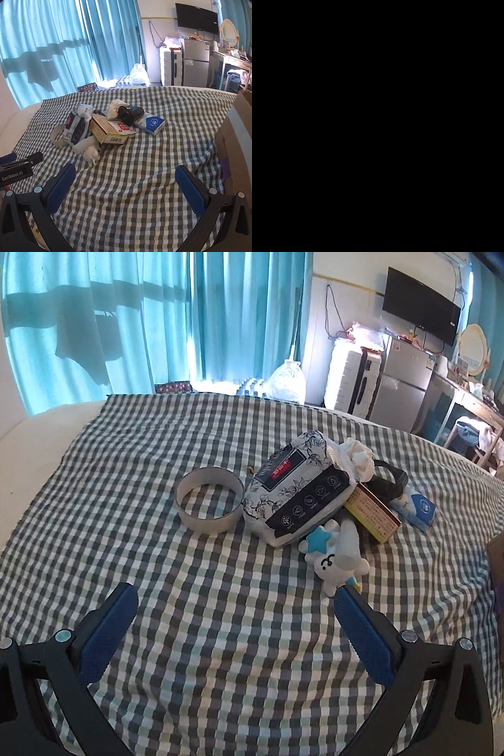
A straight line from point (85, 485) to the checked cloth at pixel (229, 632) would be 29.3 centimeters long.
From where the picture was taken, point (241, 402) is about 39.6 centimeters away.
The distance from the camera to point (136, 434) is 36.9 centimeters.
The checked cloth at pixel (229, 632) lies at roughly 19.4 centimeters from the camera.
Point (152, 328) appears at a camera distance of 112.2 centimeters.
